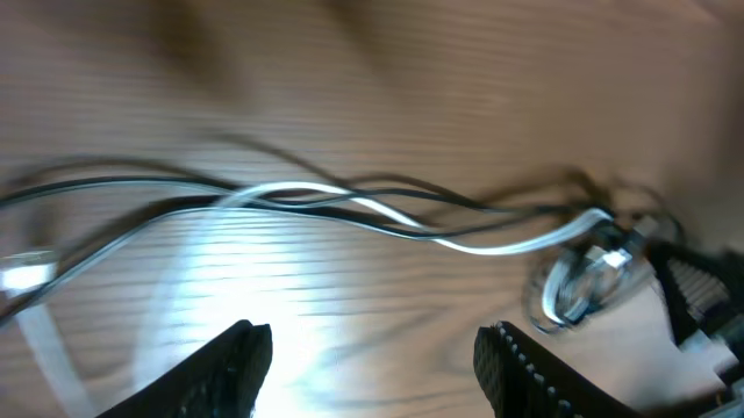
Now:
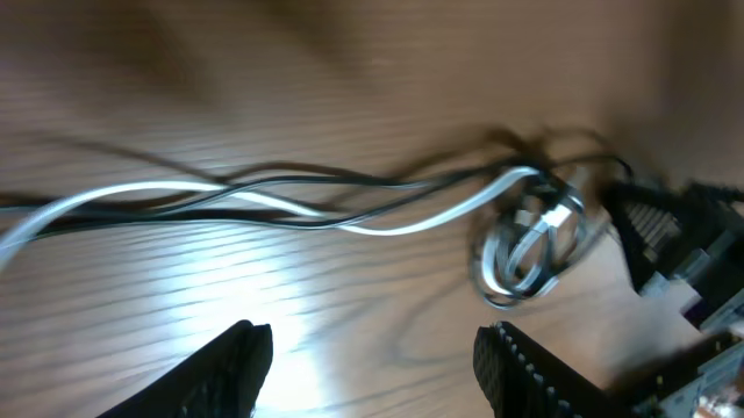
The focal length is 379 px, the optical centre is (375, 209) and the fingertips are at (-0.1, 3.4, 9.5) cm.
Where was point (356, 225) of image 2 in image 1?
[448, 240]
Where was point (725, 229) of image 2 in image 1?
out of view
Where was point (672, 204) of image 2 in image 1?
[721, 270]
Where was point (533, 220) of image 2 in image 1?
[598, 257]
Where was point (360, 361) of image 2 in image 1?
[415, 364]
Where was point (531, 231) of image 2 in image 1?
[590, 267]
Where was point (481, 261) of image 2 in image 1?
[542, 288]
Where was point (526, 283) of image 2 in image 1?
[572, 314]
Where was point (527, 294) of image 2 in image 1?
[573, 324]
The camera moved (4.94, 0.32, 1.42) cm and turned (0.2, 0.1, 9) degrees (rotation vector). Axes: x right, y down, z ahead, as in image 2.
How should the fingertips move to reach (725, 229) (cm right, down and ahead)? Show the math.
In image 1: out of view, so can't triangulate
Estimated depth ≈ 19.7 cm
Right of the camera ≈ 18.5 cm
Down from the camera ≈ 1.0 cm
Offset = (right, down, depth) - fingertips = (18.5, 1.0, 19.7) - (-0.1, 3.4, 9.5) = (18.6, -2.4, 10.2) cm
Would closing now pinch that exact spot? no
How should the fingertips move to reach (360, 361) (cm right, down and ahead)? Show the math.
In image 1: (415, 364)
Lens distortion: small
Corrected for the turn = (415, 364) rotated by (-0.2, -0.1, -9) degrees = (438, 357)
Disparity in x = 438 - 360 = 78 px
Pixels from centre = 438 - 375 = 63 px
Depth = (focal length × move right - pixels from centre × move ahead) / disparity = (379 × 4.94 - 63 × 1.42) / 78 = (1872.26 - 89.46) / 78 = 1782.8 / 78 = 22.9 cm
Right of the camera = (x - centre x) × depth / focal length = (360 - 375) × 22.9 / 379 = -0.9 cm
Down from the camera = (y - centre y) × depth / focal length = (361 - 209) × 22.9 / 379 = 9.2 cm
Offset = (right, down, depth) - fingertips = (-0.9, 9.2, 22.9) - (-0.1, 3.4, 9.5) = (-0.8, 5.8, 13.4) cm
Would closing now pinch that exact spot? no
